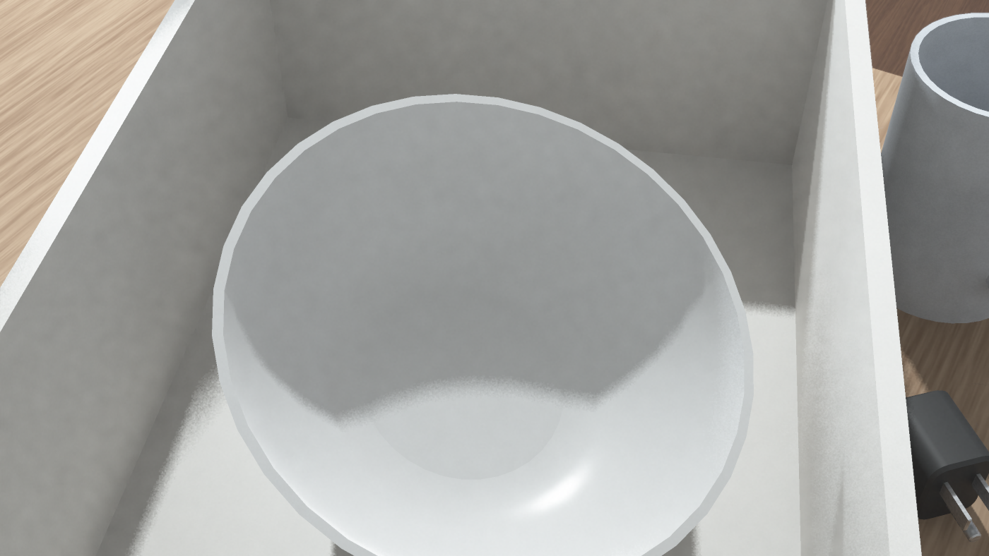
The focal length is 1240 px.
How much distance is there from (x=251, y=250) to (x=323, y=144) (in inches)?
1.58

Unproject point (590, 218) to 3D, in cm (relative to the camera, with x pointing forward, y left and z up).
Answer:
(41.1, -3.2, 2.0)

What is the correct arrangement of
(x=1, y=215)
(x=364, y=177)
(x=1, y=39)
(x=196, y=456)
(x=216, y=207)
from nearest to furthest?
1. (x=364, y=177)
2. (x=196, y=456)
3. (x=216, y=207)
4. (x=1, y=215)
5. (x=1, y=39)

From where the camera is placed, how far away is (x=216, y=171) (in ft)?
1.70

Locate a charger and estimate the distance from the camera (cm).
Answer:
(946, 460), 42.7 cm

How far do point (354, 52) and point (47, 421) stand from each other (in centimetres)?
25.2

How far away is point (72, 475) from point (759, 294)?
0.28 metres

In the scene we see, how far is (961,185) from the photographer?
0.47 m

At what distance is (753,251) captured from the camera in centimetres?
54.3

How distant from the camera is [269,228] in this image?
1.208 feet

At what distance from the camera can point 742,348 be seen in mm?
377

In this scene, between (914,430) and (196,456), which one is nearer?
(914,430)

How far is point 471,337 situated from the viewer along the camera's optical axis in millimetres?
403

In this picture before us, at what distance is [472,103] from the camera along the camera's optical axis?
0.39 meters

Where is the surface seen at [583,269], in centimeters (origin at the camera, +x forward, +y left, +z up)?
(41.4, -3.0, 0.3)

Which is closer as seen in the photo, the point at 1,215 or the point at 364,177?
the point at 364,177

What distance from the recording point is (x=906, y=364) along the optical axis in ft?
1.64

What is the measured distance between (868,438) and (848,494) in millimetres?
28
